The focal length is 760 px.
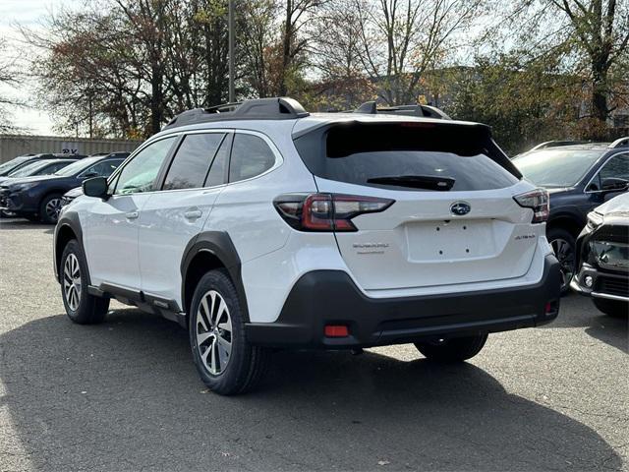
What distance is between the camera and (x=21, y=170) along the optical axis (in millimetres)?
20531

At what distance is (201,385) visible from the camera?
4.97 m

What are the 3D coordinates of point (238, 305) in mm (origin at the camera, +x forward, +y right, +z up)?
(4449, -448, -408)

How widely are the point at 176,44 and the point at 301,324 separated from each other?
100ft

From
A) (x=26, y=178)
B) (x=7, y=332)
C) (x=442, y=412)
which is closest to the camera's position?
(x=442, y=412)

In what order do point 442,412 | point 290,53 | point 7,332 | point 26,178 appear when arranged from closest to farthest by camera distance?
point 442,412 < point 7,332 < point 26,178 < point 290,53

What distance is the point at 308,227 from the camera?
159 inches

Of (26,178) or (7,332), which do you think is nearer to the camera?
(7,332)

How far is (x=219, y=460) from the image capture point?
3748mm

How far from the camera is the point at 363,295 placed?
13.1 ft

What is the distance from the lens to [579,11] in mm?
23125

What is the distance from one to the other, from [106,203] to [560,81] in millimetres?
19534

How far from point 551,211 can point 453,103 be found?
29431 millimetres

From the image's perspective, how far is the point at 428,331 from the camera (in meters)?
4.15

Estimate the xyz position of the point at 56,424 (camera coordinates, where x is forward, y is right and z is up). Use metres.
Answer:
(4.24, -1.45, -1.05)

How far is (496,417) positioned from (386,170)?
159cm

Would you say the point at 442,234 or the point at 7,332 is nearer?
the point at 442,234

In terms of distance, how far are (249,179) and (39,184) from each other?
14359mm

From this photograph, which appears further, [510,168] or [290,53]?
[290,53]

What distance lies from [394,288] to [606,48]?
2023cm

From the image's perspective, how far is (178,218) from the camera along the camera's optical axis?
5129 millimetres

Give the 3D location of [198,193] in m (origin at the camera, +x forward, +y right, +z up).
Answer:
(5.04, -0.78, 0.28)

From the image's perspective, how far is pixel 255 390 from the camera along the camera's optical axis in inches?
187
